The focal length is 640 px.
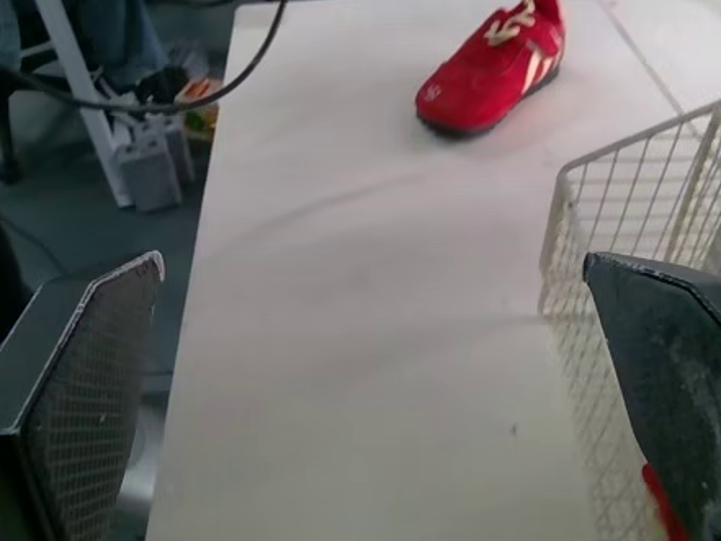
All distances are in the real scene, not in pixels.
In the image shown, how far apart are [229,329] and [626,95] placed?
1.225ft

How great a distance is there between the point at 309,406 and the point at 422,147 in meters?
0.237

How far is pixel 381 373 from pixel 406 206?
140mm

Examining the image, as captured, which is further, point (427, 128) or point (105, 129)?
point (105, 129)

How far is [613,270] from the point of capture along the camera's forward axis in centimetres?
9.7

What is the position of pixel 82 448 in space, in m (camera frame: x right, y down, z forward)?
(-0.031, 0.020, 0.070)

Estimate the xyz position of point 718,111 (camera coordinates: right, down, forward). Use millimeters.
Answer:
(156, -69, 281)

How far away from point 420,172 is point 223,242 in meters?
0.156

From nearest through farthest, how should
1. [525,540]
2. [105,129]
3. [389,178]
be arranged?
1. [525,540]
2. [389,178]
3. [105,129]

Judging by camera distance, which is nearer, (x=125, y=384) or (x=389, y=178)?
(x=125, y=384)

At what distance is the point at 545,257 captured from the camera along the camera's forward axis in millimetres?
350

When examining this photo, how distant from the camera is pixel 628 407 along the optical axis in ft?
0.303

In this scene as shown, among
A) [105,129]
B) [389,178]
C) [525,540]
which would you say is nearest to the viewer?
[525,540]

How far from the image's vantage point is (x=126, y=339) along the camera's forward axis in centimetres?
8.4

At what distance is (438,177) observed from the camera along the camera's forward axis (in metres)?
0.477

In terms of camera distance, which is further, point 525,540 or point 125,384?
point 525,540

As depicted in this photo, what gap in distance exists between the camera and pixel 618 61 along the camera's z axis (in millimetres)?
562

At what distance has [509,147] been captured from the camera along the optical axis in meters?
0.493

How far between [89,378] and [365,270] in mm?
351

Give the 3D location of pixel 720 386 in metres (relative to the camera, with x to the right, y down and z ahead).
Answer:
(0.039, 0.012, 0.071)

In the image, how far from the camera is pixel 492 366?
0.364 meters

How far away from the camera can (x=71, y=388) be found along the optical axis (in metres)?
0.067

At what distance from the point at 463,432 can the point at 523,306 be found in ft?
0.304
